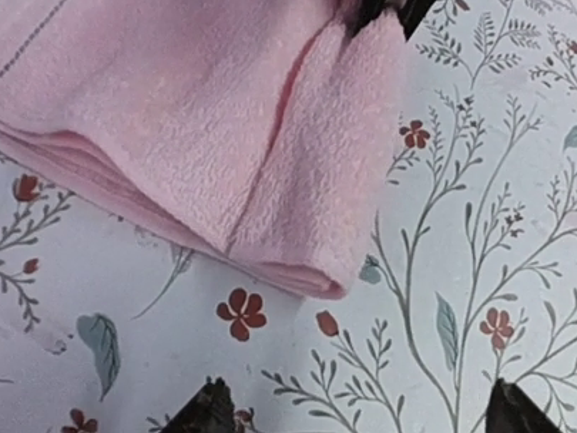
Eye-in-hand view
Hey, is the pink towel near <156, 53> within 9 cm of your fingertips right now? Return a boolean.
false

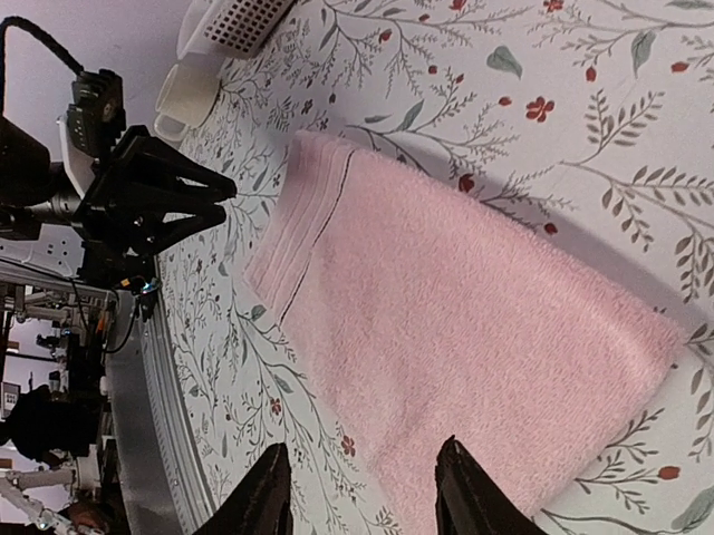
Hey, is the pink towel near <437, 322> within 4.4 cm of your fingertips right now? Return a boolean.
false

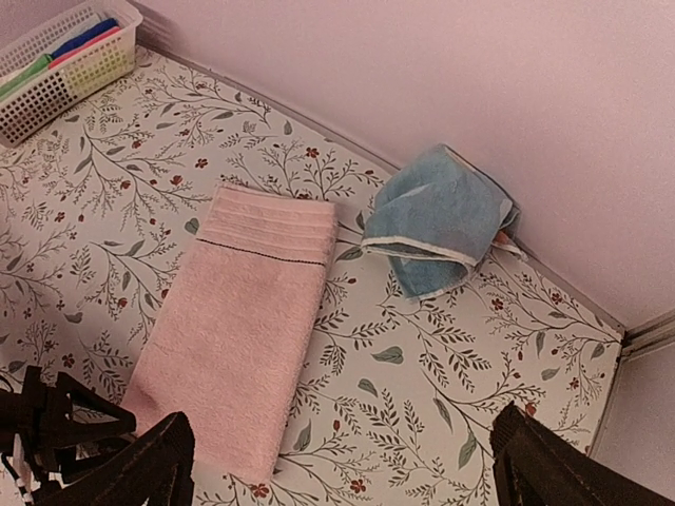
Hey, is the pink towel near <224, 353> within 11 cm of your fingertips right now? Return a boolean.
false

